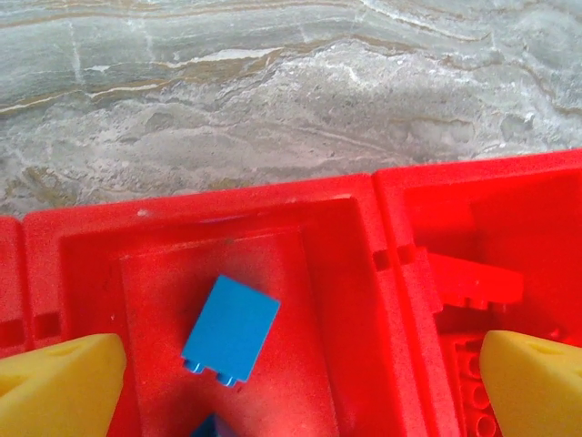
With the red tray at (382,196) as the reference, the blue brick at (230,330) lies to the left in the picture.
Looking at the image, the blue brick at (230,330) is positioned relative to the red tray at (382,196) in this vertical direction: down.
